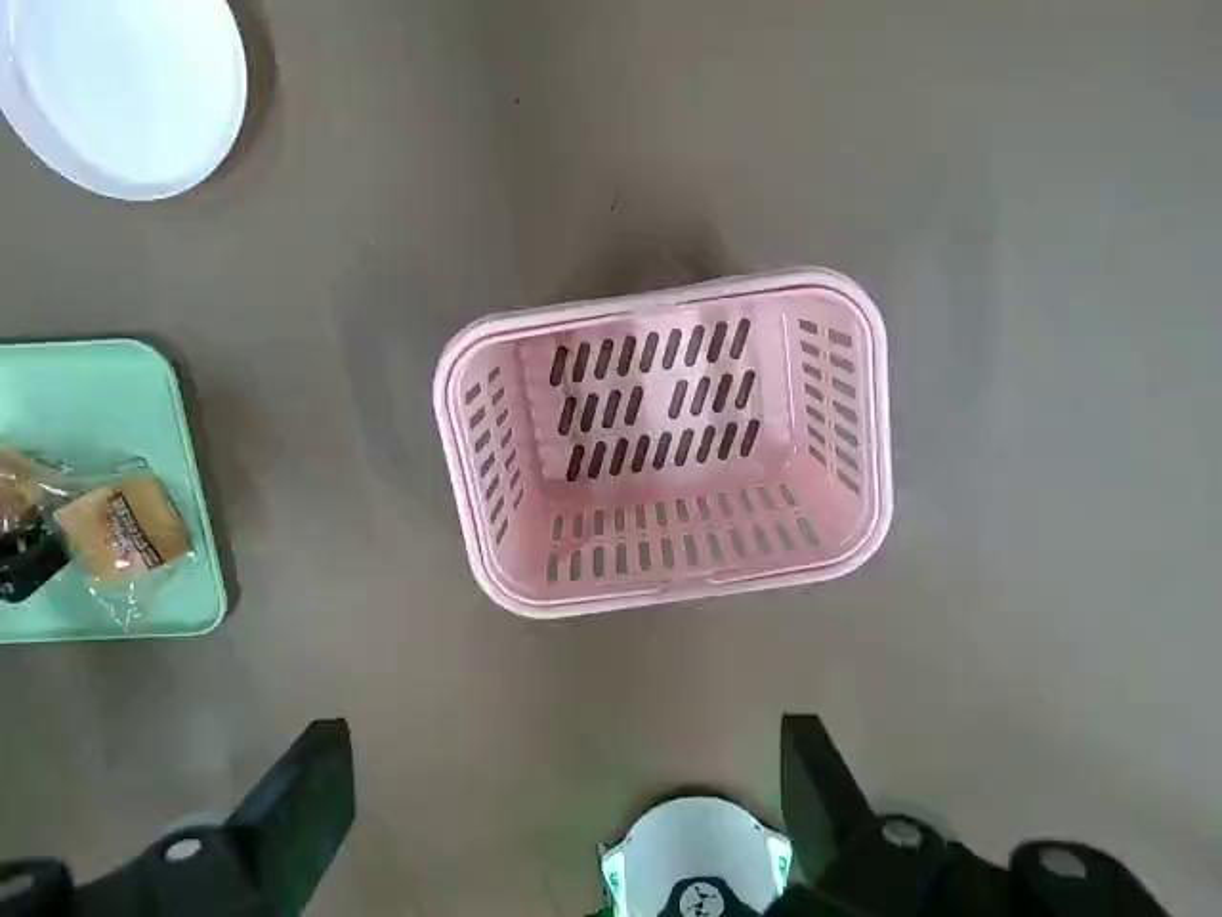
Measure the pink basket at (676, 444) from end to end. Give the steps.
True size: about 27.3 cm
Edges: (452, 474), (887, 415)
Size in the image = sqrt((887 - 452)^2 + (474 - 415)^2) = 439 px
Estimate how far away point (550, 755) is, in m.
0.708
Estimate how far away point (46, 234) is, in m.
0.569
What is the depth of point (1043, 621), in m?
0.659
